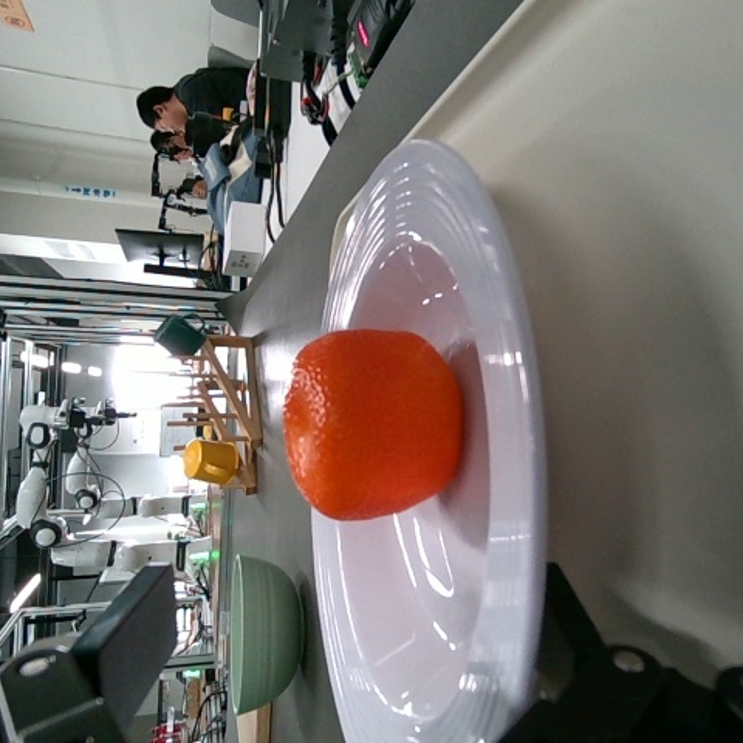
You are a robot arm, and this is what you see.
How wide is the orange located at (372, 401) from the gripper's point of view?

6.3 centimetres

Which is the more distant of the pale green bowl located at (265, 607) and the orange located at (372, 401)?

the pale green bowl

